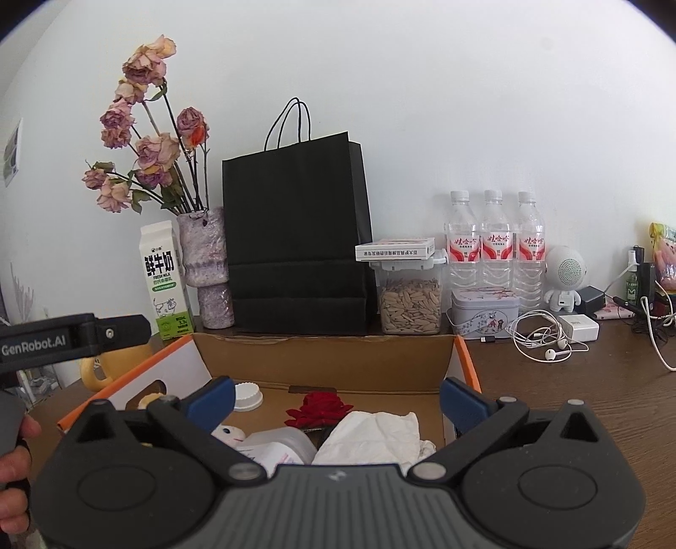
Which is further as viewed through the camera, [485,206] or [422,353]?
[485,206]

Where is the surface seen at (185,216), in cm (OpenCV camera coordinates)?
(-29.1, -17.0, 53.2)

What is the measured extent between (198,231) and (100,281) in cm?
64.4

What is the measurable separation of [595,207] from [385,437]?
0.592m

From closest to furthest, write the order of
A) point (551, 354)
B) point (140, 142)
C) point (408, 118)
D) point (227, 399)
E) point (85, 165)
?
point (227, 399), point (551, 354), point (140, 142), point (408, 118), point (85, 165)

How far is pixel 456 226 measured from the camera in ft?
1.667

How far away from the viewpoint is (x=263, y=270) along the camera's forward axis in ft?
1.771

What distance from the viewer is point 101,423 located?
2.55 inches

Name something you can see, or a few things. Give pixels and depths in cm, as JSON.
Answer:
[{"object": "cardboard box", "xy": [325, 359], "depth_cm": 34.3}]

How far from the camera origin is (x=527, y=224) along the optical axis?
45.7 cm

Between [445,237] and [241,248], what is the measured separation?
37.2cm

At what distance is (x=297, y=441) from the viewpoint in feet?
0.641

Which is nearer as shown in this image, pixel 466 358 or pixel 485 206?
pixel 466 358

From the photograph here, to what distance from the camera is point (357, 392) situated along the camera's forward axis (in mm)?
345

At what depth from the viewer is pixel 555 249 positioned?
458 mm

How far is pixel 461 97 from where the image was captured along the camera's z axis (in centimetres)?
45.4

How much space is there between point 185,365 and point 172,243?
29.4 cm

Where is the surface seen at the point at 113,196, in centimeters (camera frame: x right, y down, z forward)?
(-42.6, -20.5, 45.5)
